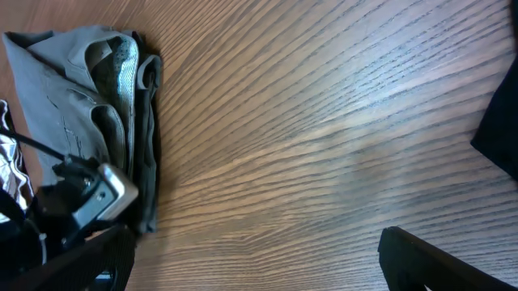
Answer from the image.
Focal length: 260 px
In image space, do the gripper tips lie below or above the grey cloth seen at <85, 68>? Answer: Below
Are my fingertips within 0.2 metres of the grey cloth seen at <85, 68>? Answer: No
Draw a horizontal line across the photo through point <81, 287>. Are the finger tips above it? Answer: Yes
